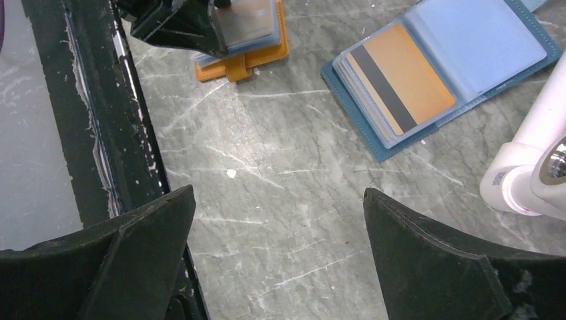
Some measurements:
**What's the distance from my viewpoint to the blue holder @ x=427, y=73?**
23.9 cm, roughly.

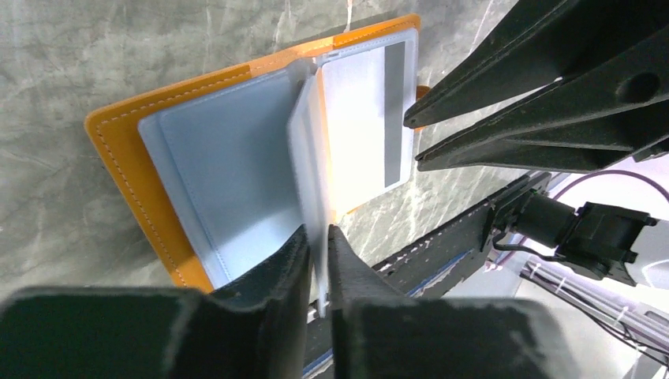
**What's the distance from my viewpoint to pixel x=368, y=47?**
16.3 cm, roughly.

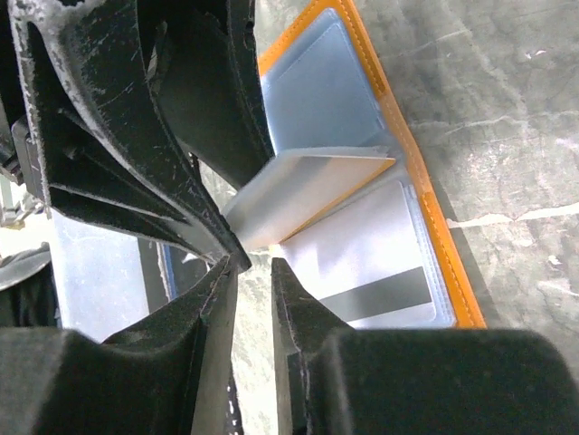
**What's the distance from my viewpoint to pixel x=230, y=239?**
14.6 cm, roughly.

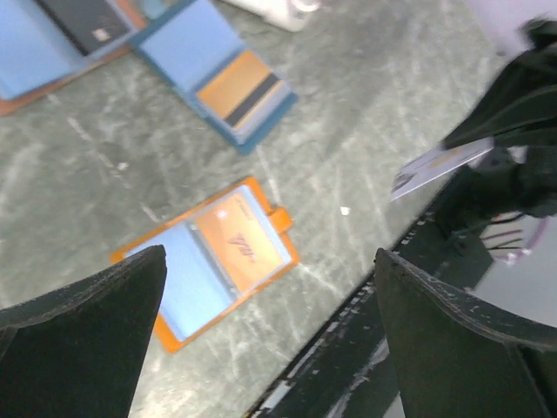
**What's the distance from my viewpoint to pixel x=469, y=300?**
9.2 cm, roughly.

